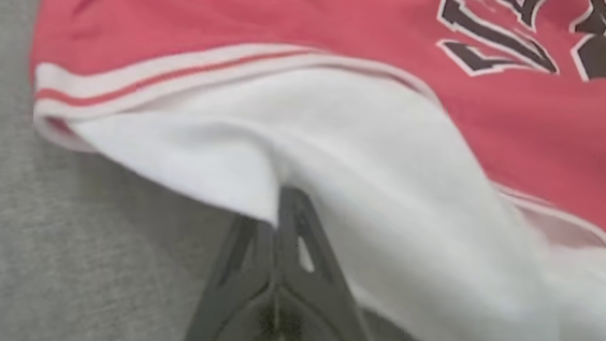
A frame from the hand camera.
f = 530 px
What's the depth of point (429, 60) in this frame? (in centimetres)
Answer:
about 17.7cm
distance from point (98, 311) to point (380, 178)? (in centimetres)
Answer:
about 6.3cm
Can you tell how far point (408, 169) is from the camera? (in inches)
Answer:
about 4.3in
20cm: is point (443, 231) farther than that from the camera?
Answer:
no
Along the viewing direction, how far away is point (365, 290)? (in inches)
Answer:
about 4.5in
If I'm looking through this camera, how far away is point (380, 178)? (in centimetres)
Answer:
about 10.9cm
